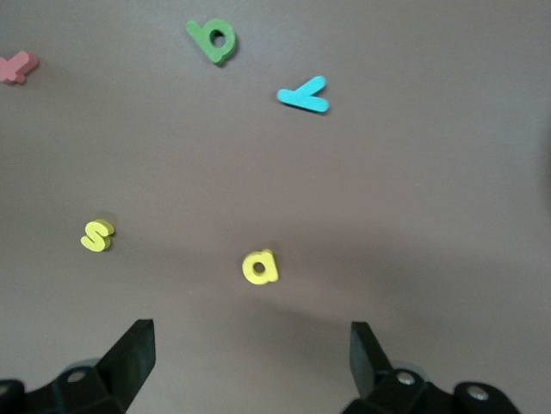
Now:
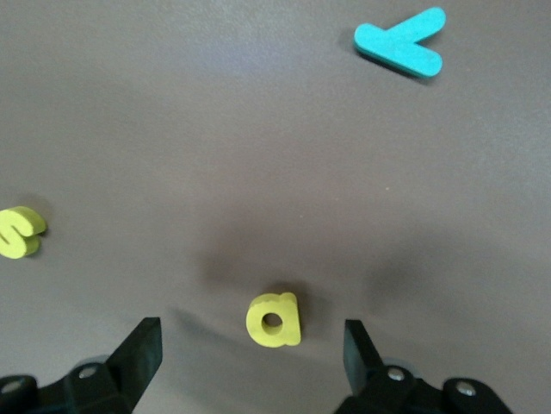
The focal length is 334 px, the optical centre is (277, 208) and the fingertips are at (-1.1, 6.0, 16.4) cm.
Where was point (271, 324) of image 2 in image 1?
[258, 269]
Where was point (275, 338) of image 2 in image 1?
[262, 278]
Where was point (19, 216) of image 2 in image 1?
[99, 224]
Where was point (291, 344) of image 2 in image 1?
[272, 281]
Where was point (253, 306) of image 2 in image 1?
[246, 260]
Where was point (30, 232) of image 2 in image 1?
[106, 233]
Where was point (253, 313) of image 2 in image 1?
[246, 264]
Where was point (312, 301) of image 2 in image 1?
[282, 253]
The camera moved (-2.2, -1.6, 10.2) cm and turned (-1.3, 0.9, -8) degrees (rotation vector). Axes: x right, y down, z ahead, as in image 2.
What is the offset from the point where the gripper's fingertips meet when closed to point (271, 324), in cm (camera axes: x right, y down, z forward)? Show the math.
Match in image 1: (258, 269)
Lens distortion: small
Without the rotation = (258, 269) rotated by (1.3, -0.9, 8) degrees = (245, 258)
Parallax in y = 258 - 324 = -66 px
Pixels from centre = 258 - 208 = 50 px
Depth = (focal length * move down - pixels from centre * move ahead) / parallax = (334 * (-1.6) - 50 * 10.2) / (-66) = (-534.4 - 510) / (-66) = -1044.4 / (-66) = 15.8 cm
Right of the camera = (x - centre x) * depth / focal length = (271 - 277) * 15.8 / 334 = -0.3 cm
Down from the camera = (y - centre y) * depth / focal length = (324 - 208) * 15.8 / 334 = 5.5 cm
Offset = (right, down, depth) - fingertips = (-0.3, 5.5, 15.8) - (-1.1, 6.0, 16.4) = (0.8, -0.5, -0.6) cm
Between the fingers? yes
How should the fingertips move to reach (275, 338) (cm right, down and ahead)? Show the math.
Match in image 1: (262, 278)
Lens distortion: small
Without the rotation = (262, 278) rotated by (1.3, -0.9, 8) degrees = (248, 267)
Parallax in y = 267 - 338 = -71 px
Pixels from centre = 267 - 208 = 59 px
Depth = (focal length * move down - pixels from centre * move ahead) / parallax = (334 * (-1.6) - 59 * 10.2) / (-71) = (-534.4 - 601.8) / (-71) = -1136.2 / (-71) = 16.0 cm
Right of the camera = (x - centre x) * depth / focal length = (275 - 277) * 16.0 / 334 = -0.1 cm
Down from the camera = (y - centre y) * depth / focal length = (338 - 208) * 16.0 / 334 = 6.2 cm
Offset = (right, down, depth) - fingertips = (-0.1, 6.2, 16.0) - (-1.1, 6.0, 16.4) = (1.0, 0.2, -0.4) cm
Between the fingers? yes
